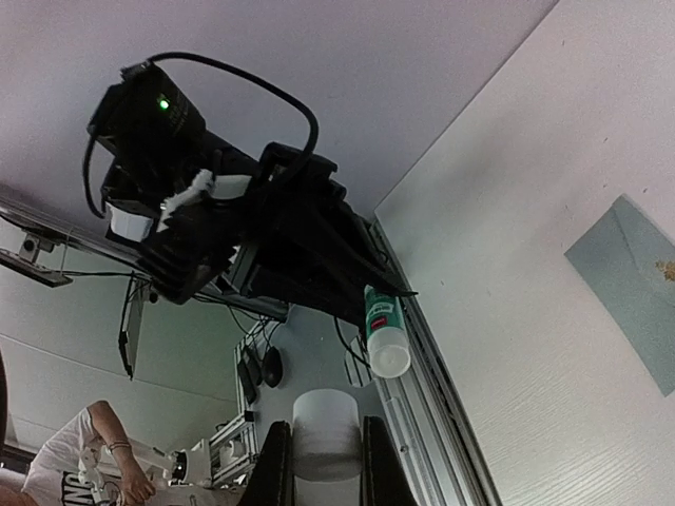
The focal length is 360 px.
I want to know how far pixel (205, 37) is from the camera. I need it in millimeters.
approximately 476 mm
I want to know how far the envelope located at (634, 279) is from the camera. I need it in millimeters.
approximately 311 mm
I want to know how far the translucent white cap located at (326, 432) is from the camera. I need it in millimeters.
approximately 83 mm
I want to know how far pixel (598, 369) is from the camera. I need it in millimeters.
approximately 314 mm
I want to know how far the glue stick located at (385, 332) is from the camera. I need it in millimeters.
approximately 158 mm
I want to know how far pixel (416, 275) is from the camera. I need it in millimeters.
approximately 608 mm
